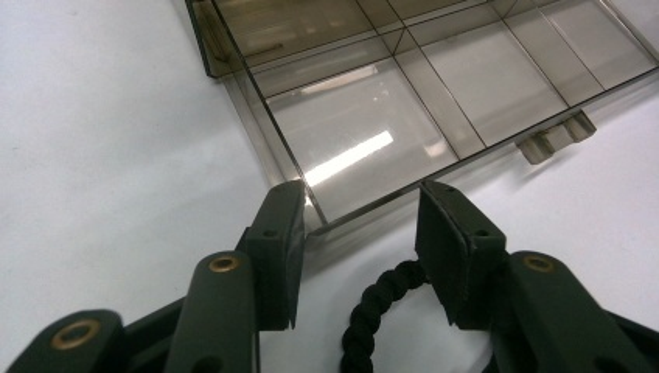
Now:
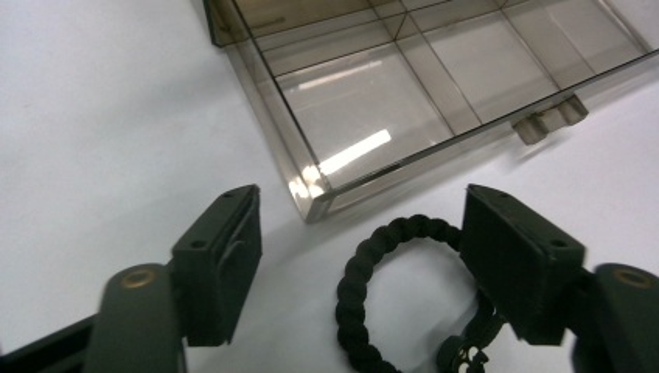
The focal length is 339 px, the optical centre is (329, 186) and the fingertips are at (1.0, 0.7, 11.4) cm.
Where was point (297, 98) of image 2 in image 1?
[290, 119]
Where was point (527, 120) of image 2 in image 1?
[532, 139]
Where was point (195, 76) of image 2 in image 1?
[190, 111]
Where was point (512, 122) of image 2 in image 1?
[516, 141]
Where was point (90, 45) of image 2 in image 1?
[81, 81]
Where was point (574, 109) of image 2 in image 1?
[581, 126]
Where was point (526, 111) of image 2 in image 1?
[530, 131]
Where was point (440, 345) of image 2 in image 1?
out of view
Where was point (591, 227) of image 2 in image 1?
[610, 260]
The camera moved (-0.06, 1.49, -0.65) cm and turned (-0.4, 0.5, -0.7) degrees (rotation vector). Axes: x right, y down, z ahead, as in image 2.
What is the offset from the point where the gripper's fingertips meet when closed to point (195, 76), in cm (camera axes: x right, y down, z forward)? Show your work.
Same point in image 1: (190, 111)
Lens distortion: small
Corrected for the turn = (190, 111) rotated by (0.4, -0.5, 0.7) degrees = (187, 107)
Parallax in y = 107 − 76 = 31 px
Pixels from centre = 107 − 186 = -79 px
Depth = (focal length × move down − pixels from centre × move ahead) / parallax = (339 × 1.49 − (-79) × (-0.65)) / 31 = (505.11 − 51.35) / 31 = 453.76 / 31 = 14.6 cm
Right of the camera = (x − centre x) × depth / focal length = (195 − 329) × 14.6 / 339 = -5.8 cm
Down from the camera = (y − centre y) × depth / focal length = (76 − 186) × 14.6 / 339 = -4.7 cm
Offset = (right, down, depth) − fingertips = (-5.8, -4.7, 14.6) − (1.0, 0.7, 11.4) = (-6.8, -5.4, 3.2) cm
If I closed now, would that point be between the fingertips? no
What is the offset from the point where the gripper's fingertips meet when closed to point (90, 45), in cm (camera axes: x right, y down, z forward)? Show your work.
Same point in image 1: (81, 81)
Lens distortion: small
Corrected for the turn = (81, 81) rotated by (0.4, -0.5, 0.7) degrees = (77, 75)
Parallax in y = 75 − 45 = 30 px
Pixels from centre = 75 − 186 = -111 px
Depth = (focal length × move down − pixels from centre × move ahead) / parallax = (339 × 1.49 − (-111) × (-0.65)) / 30 = (505.11 − 72.15) / 30 = 432.96 / 30 = 14.4 cm
Right of the camera ≈ -10.3 cm
Down from the camera ≈ -6.1 cm
Offset = (right, down, depth) − fingertips = (-10.3, -6.1, 14.4) − (1.0, 0.7, 11.4) = (-11.3, -6.8, 3.0) cm
If I closed now, would that point be between the fingertips? no
